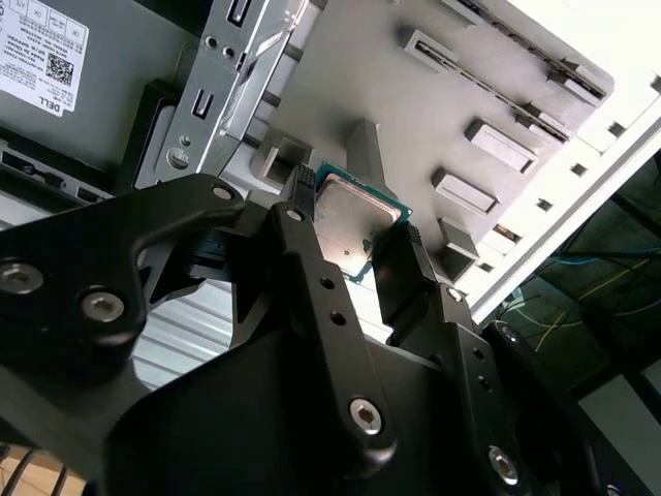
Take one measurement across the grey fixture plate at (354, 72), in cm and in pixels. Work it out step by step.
Real span ≈ 21.6 cm
Edge pixels: (318, 22), (524, 185)
Span in pixels = √((524 − 318)² + (185 − 22)²) = 263 px
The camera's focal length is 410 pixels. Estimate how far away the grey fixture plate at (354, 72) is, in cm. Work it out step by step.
Distance from the camera = focal length × real span ÷ span in pixels = 410 × 21.6 ÷ 263 = 33.7 cm
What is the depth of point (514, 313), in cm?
149.3
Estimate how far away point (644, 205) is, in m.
1.25
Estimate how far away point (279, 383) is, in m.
0.07
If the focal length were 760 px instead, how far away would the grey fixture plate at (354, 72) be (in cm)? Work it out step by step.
Distance from the camera = focal length × real span ÷ span in pixels = 760 × 21.6 ÷ 263 = 62.4 cm
